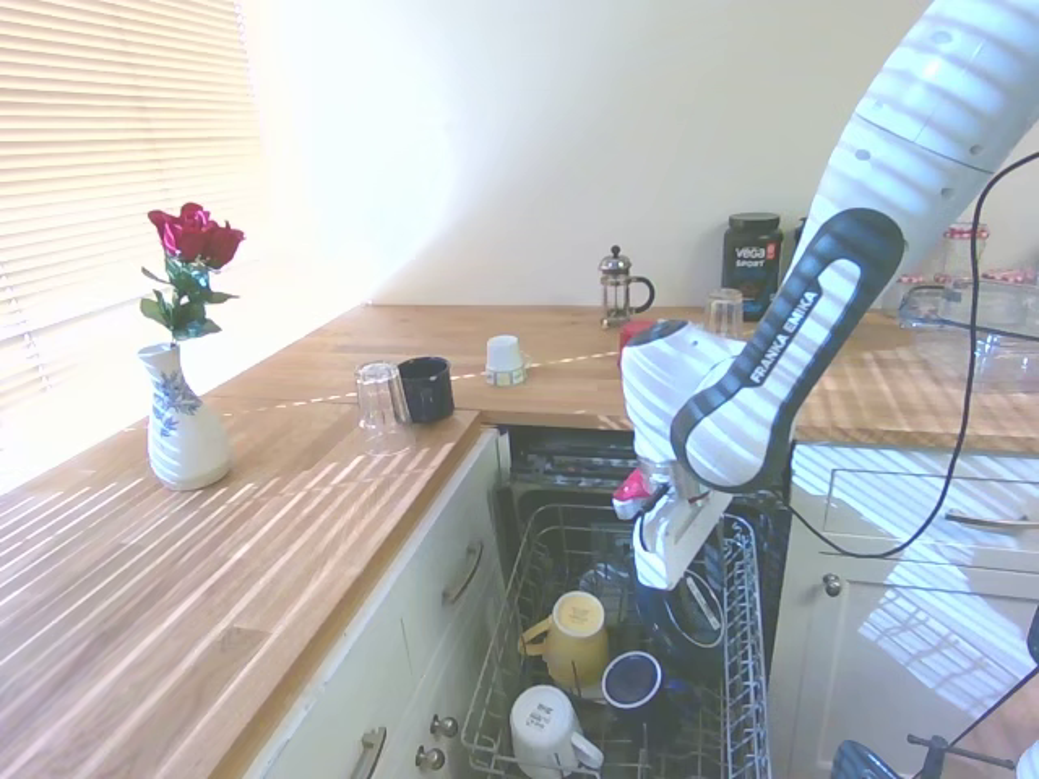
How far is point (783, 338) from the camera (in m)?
0.495
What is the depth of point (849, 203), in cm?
47.0
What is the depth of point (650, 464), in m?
0.681
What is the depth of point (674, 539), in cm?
67.4
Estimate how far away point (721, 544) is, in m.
0.782
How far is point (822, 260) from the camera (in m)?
0.471
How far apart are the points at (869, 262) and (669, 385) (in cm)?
22.3
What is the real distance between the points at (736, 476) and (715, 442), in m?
0.034
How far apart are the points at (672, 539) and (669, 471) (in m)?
0.072
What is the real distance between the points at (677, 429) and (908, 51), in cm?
32.1
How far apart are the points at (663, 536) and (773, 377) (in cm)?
22.0
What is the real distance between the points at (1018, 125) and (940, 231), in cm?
7.8
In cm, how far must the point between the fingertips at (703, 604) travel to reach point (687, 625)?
4.8
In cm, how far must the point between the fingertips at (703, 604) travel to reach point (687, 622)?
5.1
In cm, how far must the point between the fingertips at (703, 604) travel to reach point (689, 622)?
5.1
